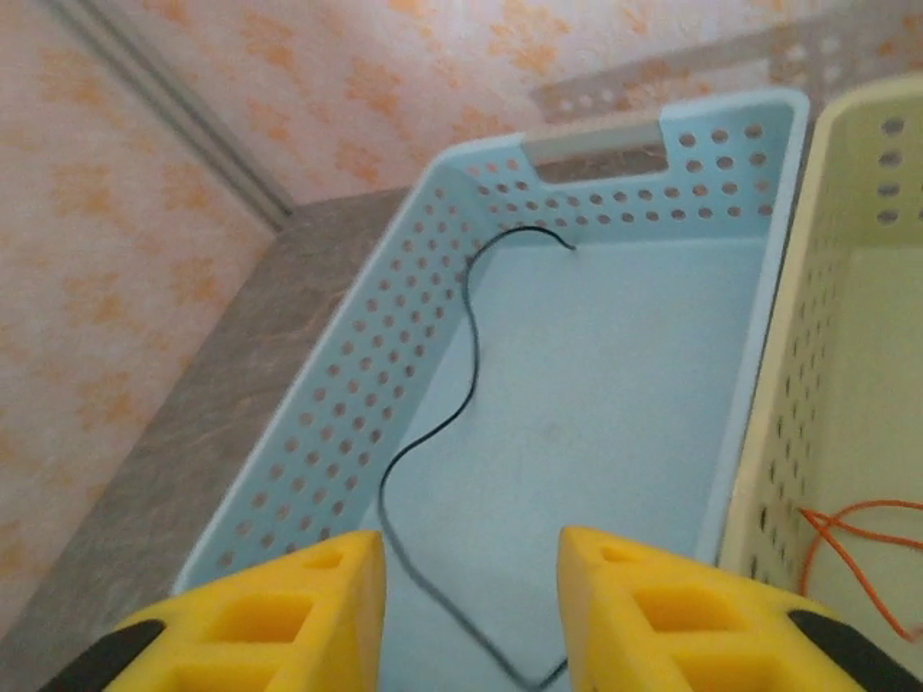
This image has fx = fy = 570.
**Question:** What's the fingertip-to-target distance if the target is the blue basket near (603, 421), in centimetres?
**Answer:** 20.1

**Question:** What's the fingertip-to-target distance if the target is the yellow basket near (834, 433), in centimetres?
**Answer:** 20.0

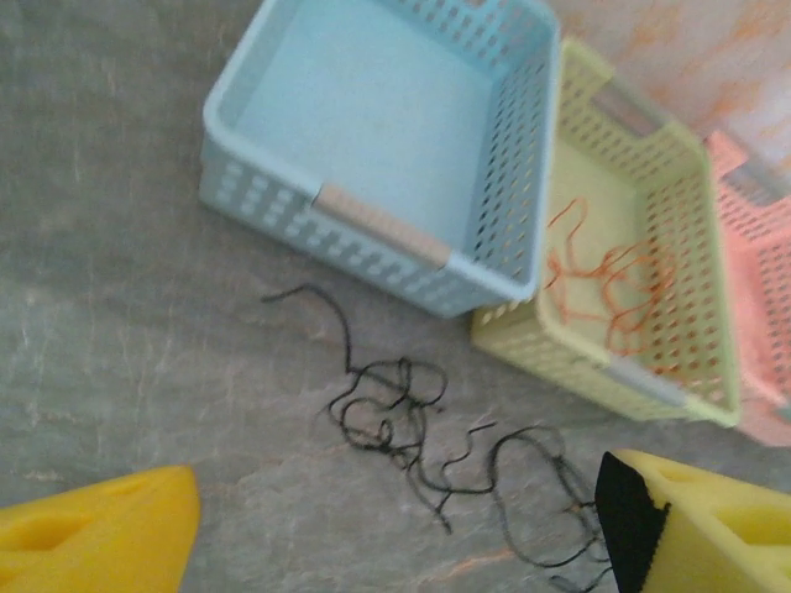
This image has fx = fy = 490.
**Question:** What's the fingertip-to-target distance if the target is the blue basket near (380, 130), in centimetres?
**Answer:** 34.0

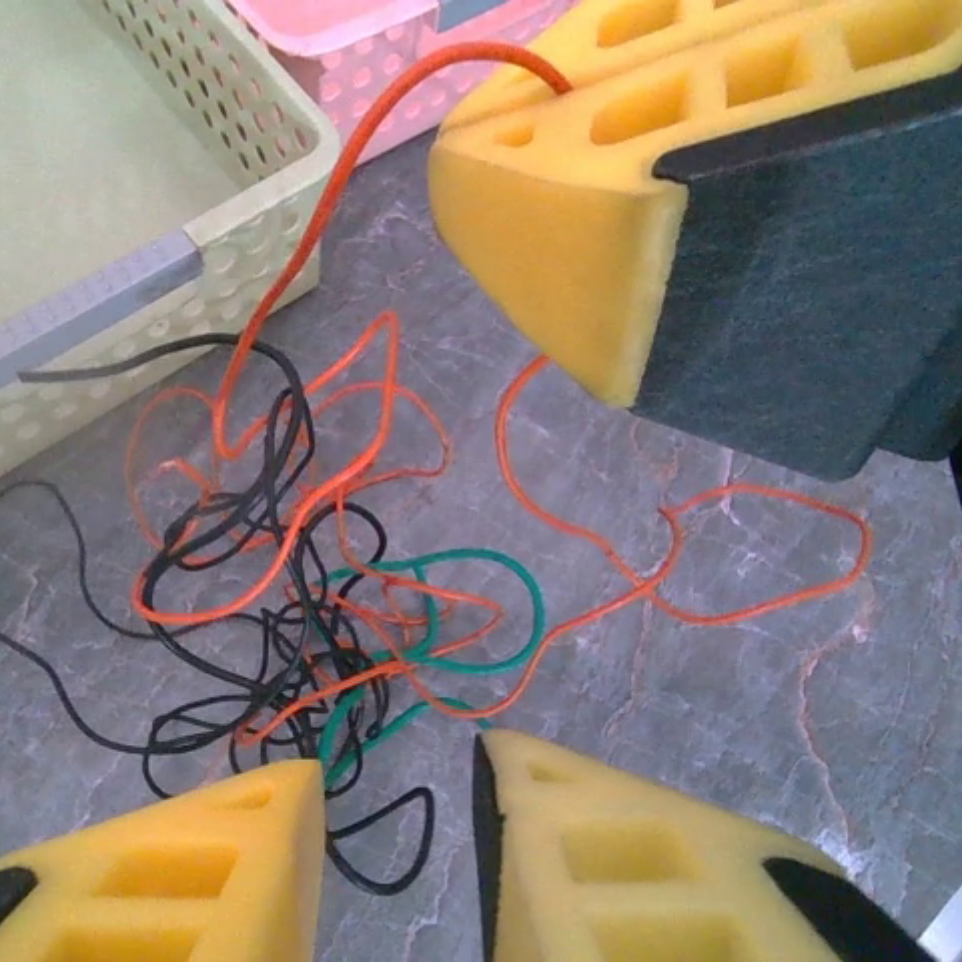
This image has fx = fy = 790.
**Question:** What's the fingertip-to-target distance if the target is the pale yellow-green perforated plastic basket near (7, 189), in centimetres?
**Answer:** 34.9

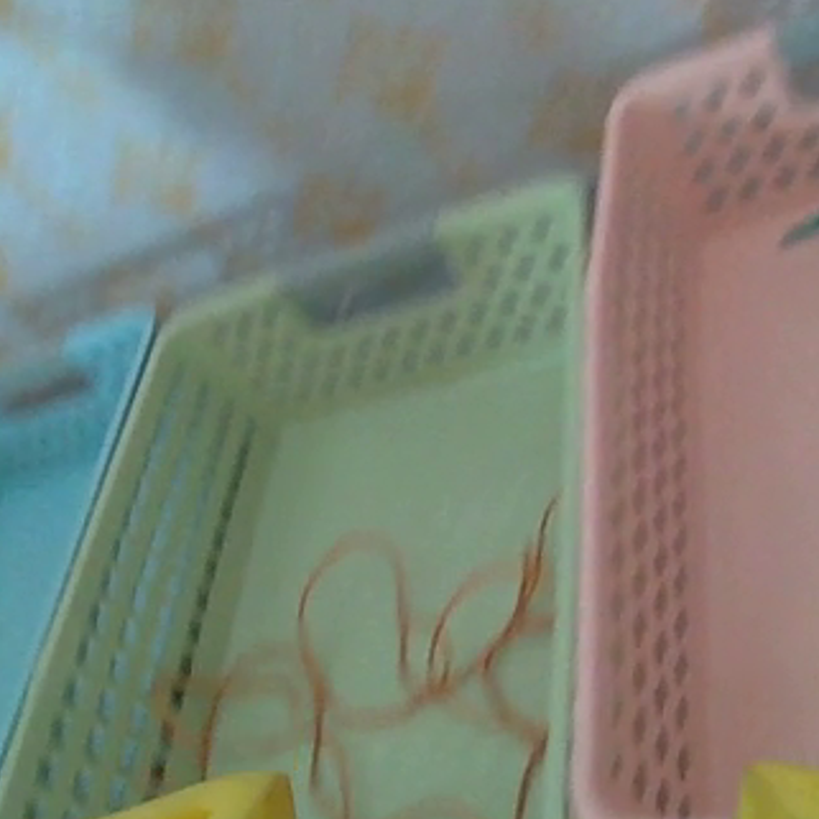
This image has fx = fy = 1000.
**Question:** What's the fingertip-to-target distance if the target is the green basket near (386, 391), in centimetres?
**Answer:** 38.5

